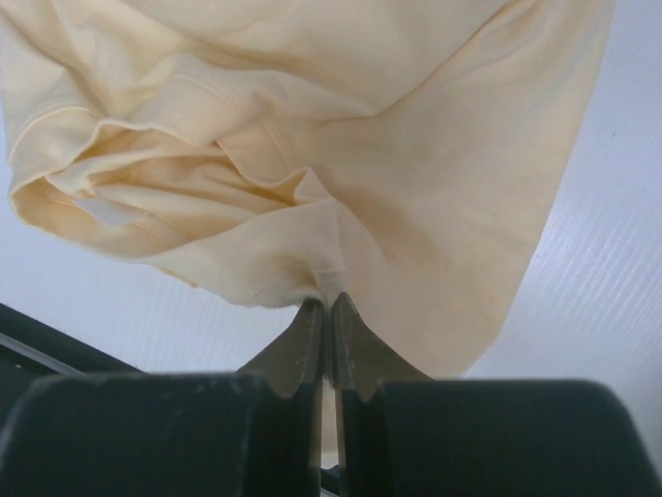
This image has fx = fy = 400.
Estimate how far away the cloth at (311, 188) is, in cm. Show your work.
Real size ≈ 26.8 cm
Opposite edges: (10, 188), (555, 188)
Size in pixels = 555 - 10 = 545 px
Distance from the camera = focal length · real size / size in pixels = 400 · 26.8 / 545 = 19.7 cm
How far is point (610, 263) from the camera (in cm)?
19.7
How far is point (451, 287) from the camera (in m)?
0.203
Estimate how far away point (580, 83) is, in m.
0.178
